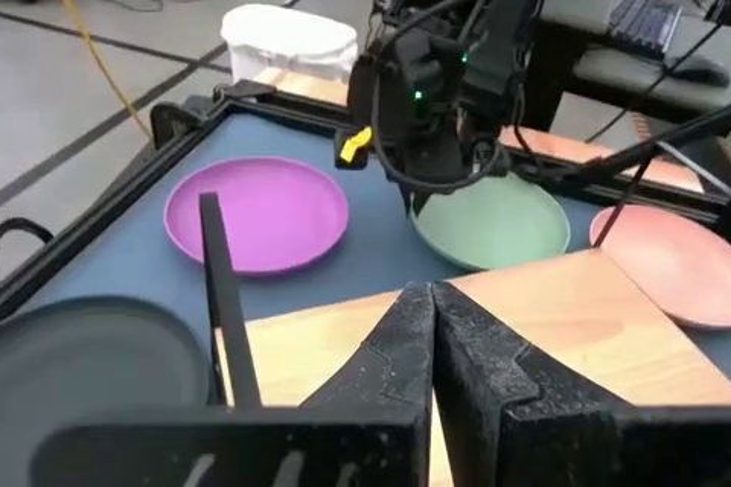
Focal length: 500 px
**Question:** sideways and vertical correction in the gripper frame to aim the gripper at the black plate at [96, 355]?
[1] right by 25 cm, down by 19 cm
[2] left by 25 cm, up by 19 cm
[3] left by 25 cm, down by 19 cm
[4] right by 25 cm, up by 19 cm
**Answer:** 3

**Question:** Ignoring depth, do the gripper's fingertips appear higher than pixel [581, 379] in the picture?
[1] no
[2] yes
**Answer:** 2

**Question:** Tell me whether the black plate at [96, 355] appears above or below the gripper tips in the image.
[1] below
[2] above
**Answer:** 1

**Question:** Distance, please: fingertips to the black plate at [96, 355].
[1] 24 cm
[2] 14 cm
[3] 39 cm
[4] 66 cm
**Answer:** 3

